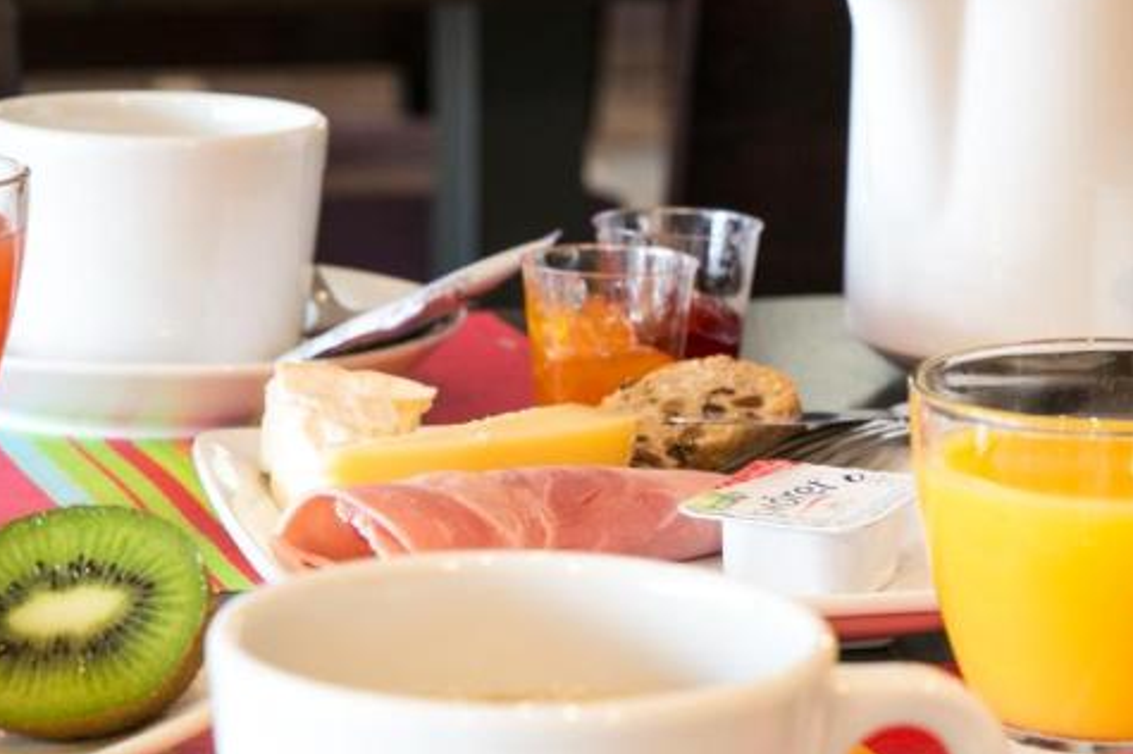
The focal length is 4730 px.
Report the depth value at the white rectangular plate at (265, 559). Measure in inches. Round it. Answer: 37 in.
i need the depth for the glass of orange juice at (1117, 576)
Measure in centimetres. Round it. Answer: 80 cm.
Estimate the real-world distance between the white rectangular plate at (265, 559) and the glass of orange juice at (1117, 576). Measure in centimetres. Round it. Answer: 21 cm.
